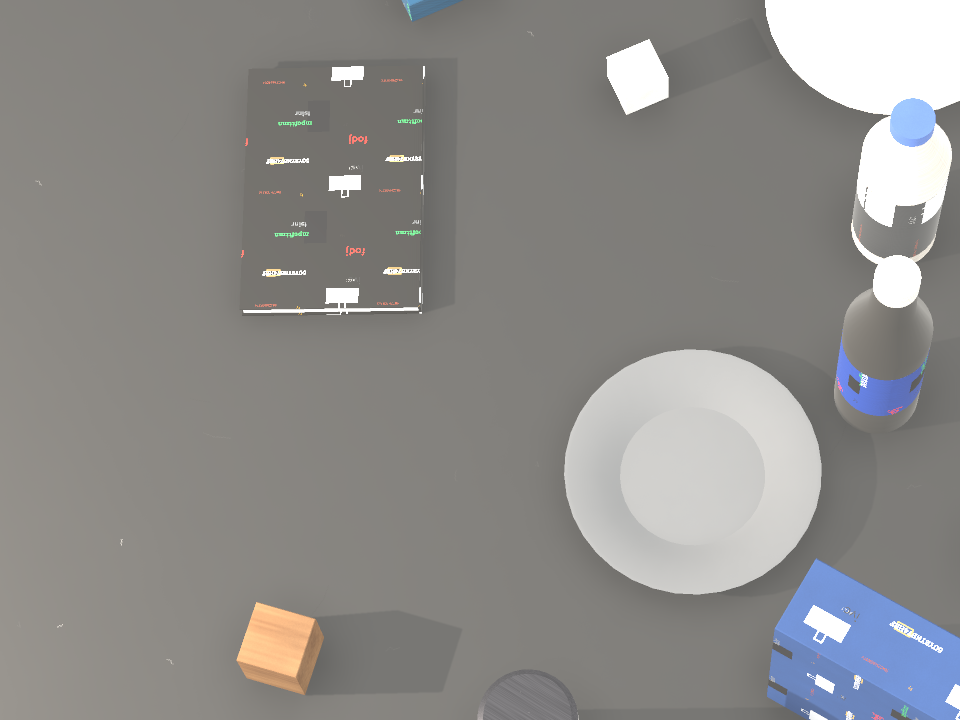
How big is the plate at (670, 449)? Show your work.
Real size ≈ 18.0 cm
Edges: (604, 383), (781, 560)
Size in the image = √((781 − 604)² + (560 − 383)²) = 250 px
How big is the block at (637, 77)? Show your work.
Real size ≈ 4.4 cm
Edges: (626, 49), (649, 104)
Size in the image = √((649 − 626)² + (104 − 49)²) = 60 px
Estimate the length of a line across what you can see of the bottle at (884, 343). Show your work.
Real size ≈ 5.8 cm
Edges: (842, 337), (928, 350)
Size in the image = √((928 − 842)² + (350 − 337)²) = 87 px
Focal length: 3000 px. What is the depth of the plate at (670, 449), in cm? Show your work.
Distance from the camera = focal length × real size / size in the image = 3000 × 18.0 / 250 = 216.0 cm
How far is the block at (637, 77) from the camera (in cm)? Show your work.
Distance from the camera = focal length × real size / size in the image = 3000 × 4.4 / 60 = 220.0 cm
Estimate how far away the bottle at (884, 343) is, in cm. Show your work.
Distance from the camera = focal length × real size / size in the image = 3000 × 5.8 / 87 = 200.0 cm
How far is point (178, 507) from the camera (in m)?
2.149
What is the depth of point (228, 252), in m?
2.213
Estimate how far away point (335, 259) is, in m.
2.191
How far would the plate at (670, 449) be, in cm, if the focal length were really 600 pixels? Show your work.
Distance from the camera = focal length × real size / size in the image = 600 × 18.0 / 250 = 43.2 cm
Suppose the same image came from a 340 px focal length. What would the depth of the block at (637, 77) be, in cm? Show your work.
Distance from the camera = focal length × real size / size in the image = 340 × 4.4 / 60 = 24.9 cm
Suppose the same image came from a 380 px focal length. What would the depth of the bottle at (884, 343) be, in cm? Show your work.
Distance from the camera = focal length × real size / size in the image = 380 × 5.8 / 87 = 25.3 cm
